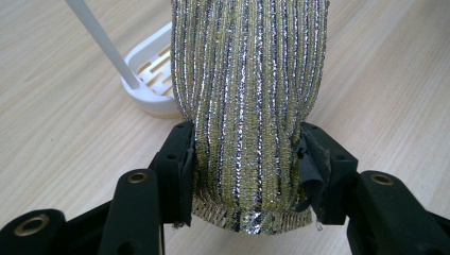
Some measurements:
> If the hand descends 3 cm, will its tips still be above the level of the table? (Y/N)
Y
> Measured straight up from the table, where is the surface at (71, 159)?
0.0 cm
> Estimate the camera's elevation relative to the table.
16.5 cm
